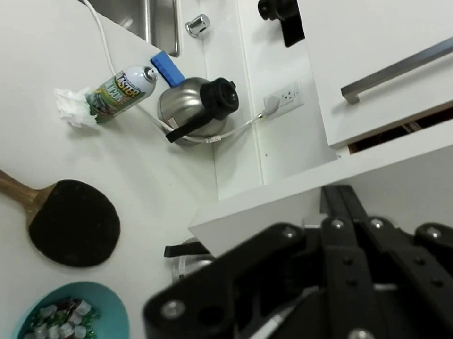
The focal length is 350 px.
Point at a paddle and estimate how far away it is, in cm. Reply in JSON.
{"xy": [74, 223], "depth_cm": 64.2}
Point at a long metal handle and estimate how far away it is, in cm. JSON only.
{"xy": [440, 49], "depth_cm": 40.7}
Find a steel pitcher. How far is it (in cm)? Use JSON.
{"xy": [180, 103], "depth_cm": 85.9}
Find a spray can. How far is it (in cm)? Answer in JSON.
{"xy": [121, 92], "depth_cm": 67.4}
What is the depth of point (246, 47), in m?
1.112
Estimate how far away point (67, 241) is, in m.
0.621
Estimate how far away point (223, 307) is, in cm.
8.8
